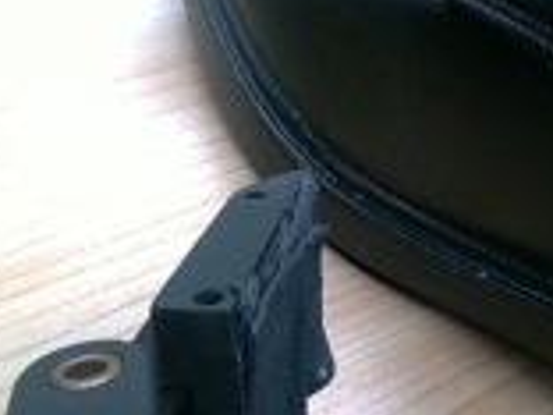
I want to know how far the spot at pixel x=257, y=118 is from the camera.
~16.5 centimeters

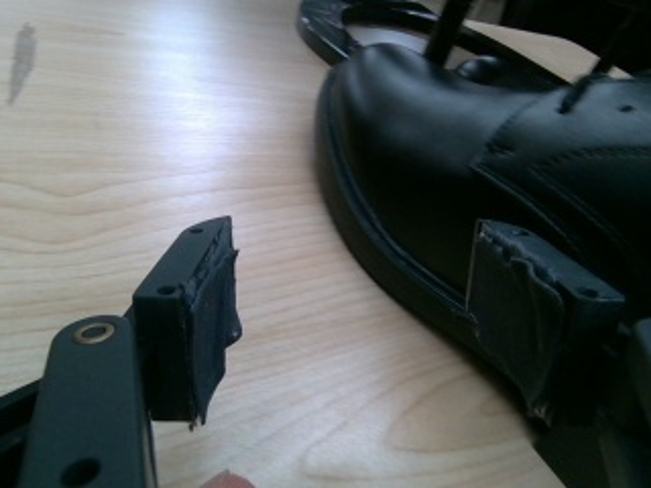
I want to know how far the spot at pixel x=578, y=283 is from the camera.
~7.3 centimeters

